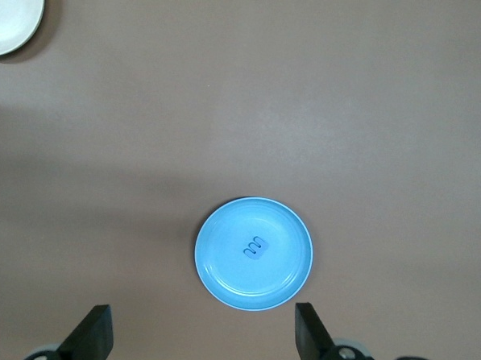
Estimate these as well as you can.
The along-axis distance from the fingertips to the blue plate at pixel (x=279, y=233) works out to 36.5 cm.
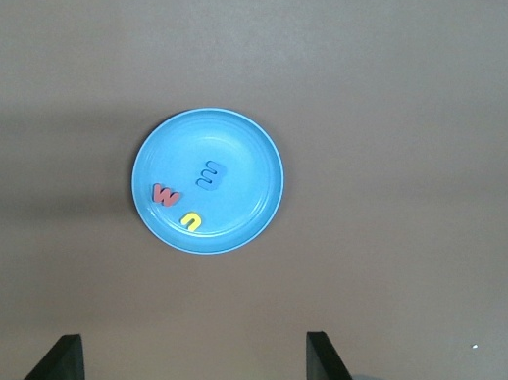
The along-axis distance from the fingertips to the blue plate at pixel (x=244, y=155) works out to 34.9 cm.
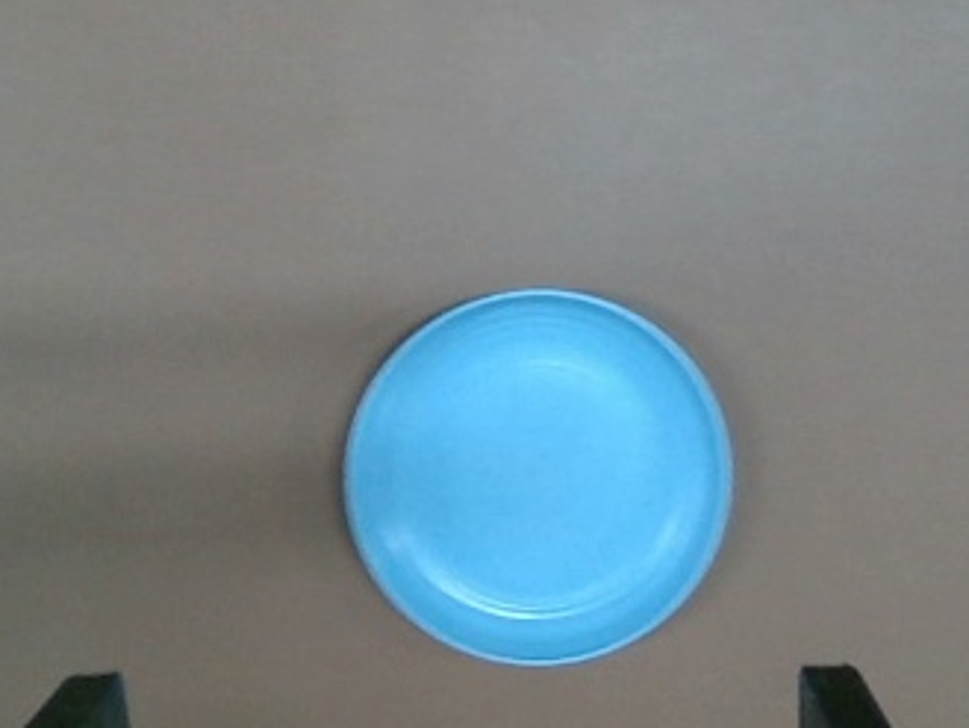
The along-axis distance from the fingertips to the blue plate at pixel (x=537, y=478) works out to 43.1 cm.
